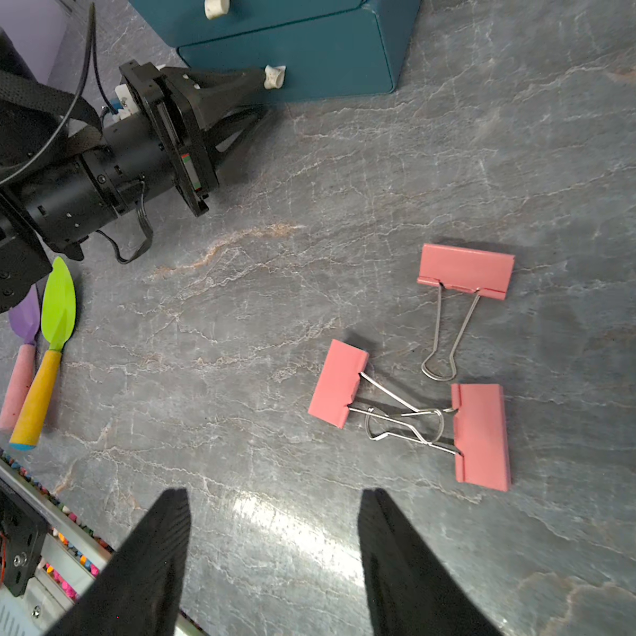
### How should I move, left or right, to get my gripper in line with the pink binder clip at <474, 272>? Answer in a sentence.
That's right.

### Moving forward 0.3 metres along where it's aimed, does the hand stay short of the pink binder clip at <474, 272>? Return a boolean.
false

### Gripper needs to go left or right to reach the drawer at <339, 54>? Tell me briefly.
The drawer at <339, 54>? right.

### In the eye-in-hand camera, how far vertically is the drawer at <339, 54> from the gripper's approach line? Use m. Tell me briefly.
0.128 metres up in the wrist view.

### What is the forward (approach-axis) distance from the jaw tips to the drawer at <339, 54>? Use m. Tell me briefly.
Still 0.251 metres.

